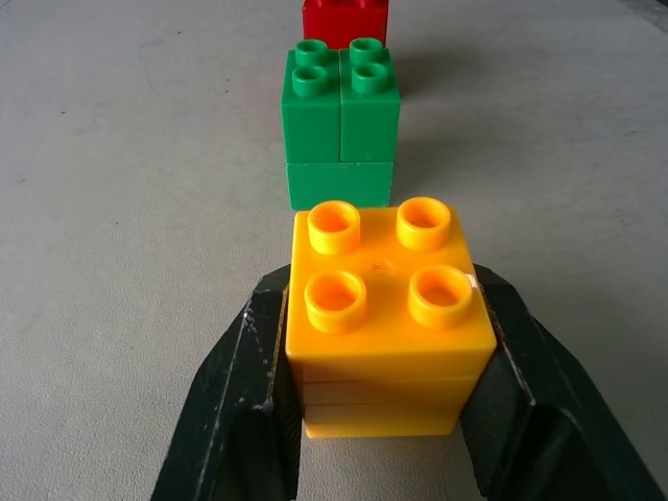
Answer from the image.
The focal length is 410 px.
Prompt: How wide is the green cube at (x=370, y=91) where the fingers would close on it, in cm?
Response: 1.5 centimetres

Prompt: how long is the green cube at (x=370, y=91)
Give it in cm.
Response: 3.6 centimetres

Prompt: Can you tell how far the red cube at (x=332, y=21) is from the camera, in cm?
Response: 15.4 centimetres

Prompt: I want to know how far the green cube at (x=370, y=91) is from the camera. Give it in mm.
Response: 110 millimetres

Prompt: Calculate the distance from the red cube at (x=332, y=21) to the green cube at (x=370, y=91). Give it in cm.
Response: 6.3 centimetres

